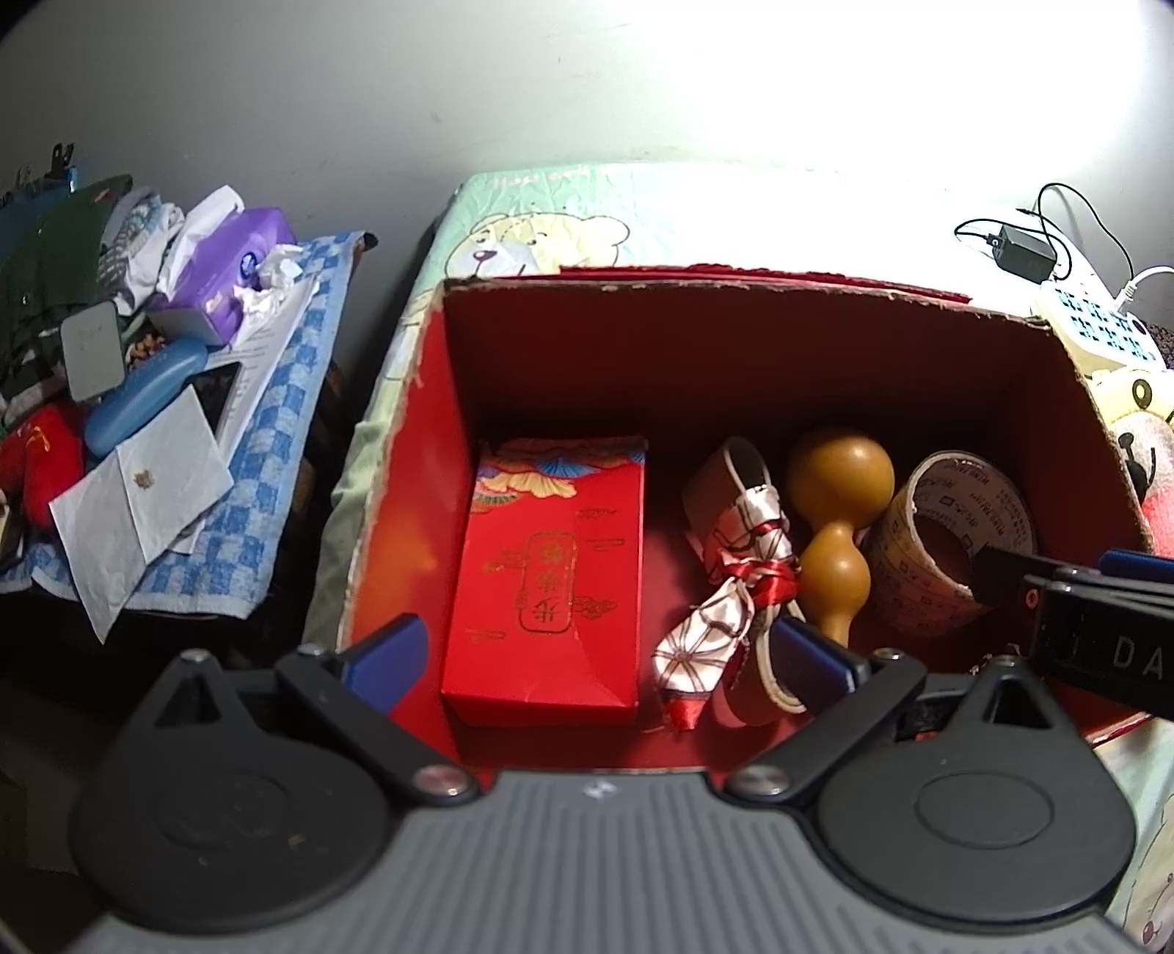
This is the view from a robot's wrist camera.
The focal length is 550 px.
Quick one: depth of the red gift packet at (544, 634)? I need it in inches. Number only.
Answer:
8.5
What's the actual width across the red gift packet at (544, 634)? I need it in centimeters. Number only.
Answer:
7.8
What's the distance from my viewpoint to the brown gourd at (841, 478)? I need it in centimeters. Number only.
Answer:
24.6
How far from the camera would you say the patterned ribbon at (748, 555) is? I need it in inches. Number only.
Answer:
9.4
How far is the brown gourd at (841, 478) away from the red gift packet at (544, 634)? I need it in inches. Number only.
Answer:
6.1
